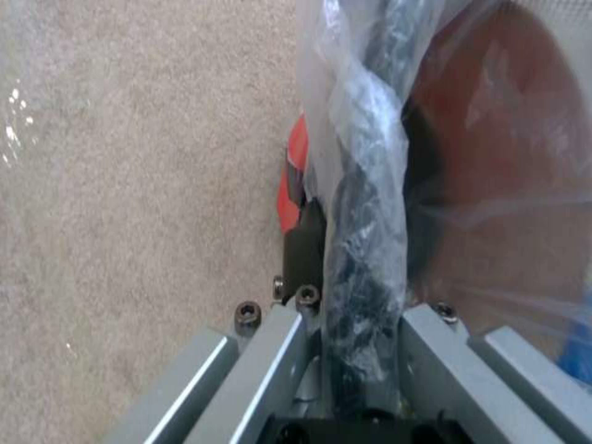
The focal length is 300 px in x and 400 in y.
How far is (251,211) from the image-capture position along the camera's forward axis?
322mm

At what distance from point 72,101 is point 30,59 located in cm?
4.9

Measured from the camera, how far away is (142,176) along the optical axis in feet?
1.018

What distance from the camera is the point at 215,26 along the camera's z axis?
310 millimetres

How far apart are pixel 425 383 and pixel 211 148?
279 mm

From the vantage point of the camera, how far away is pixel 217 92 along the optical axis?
1.026ft

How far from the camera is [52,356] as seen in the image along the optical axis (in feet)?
1.017

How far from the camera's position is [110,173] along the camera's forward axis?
0.307 m

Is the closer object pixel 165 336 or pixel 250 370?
pixel 250 370

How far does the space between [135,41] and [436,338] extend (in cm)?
34.0

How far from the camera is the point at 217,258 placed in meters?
0.321

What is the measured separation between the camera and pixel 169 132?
310 mm

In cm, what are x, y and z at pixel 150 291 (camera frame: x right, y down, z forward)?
(-15.4, 5.7, 31.7)

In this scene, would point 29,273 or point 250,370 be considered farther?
point 29,273

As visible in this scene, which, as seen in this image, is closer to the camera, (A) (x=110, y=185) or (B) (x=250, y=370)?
(B) (x=250, y=370)

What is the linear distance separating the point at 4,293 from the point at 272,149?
296 mm

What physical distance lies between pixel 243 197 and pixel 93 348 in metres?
0.198

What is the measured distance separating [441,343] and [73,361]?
36.9cm

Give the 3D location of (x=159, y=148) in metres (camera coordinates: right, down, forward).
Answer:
(-0.141, -0.055, 0.310)

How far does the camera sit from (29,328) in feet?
1.007

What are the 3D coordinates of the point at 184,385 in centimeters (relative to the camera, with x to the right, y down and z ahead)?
(-2.7, 3.0, 7.1)
